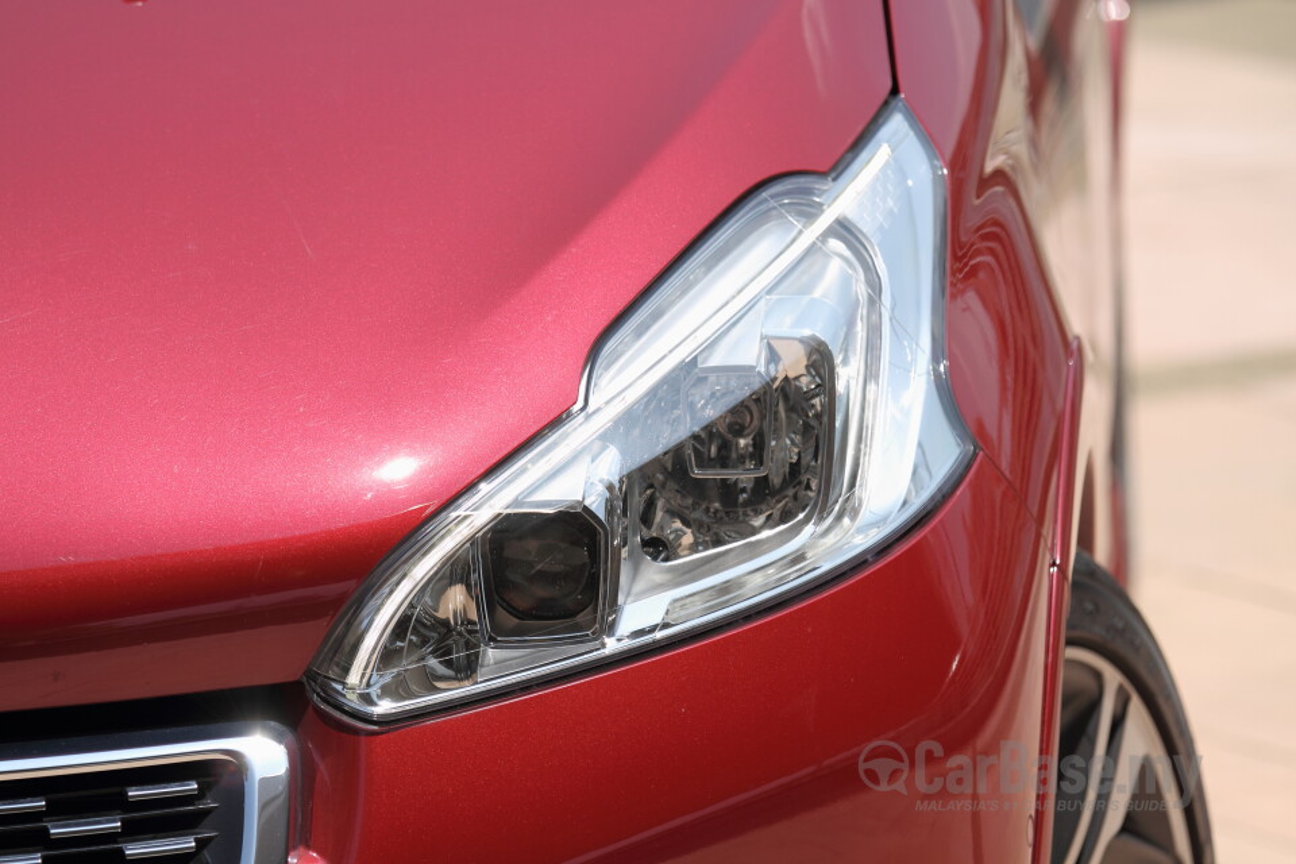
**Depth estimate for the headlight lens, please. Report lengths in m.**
1.29 m

